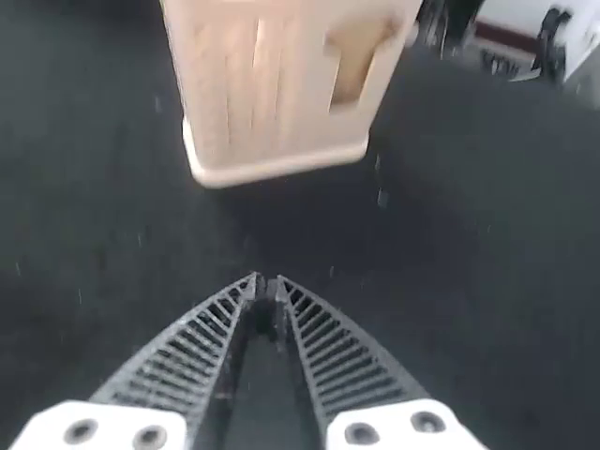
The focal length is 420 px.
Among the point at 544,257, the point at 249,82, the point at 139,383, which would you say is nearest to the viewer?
the point at 139,383

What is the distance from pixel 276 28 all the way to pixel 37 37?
25.5 centimetres

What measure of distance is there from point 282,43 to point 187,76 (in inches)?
2.18

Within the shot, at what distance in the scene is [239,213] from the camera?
29.9 centimetres

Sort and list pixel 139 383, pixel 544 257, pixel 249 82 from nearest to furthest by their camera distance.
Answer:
pixel 139 383, pixel 249 82, pixel 544 257

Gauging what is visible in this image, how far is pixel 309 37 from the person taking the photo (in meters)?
0.237

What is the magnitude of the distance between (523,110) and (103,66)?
0.358 metres

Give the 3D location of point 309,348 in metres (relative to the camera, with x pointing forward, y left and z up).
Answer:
(0.099, -0.003, -0.029)

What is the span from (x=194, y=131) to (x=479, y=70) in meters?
0.272

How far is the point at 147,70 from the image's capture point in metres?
0.353

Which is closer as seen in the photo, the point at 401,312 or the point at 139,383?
the point at 139,383

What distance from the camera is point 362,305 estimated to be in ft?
0.906

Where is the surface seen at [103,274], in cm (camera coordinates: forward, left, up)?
(26.9, 12.1, -3.3)

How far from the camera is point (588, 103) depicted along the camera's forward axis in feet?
1.255

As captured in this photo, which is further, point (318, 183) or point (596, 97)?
point (596, 97)

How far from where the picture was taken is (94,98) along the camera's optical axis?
334mm

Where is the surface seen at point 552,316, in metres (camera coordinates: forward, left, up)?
(0.285, -0.172, -0.063)

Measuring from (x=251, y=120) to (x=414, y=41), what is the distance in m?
0.211

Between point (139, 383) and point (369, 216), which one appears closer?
point (139, 383)

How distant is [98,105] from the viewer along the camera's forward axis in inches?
13.05

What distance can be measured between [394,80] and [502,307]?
209mm

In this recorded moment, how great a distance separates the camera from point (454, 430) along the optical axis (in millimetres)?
74

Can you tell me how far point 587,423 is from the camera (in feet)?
0.835
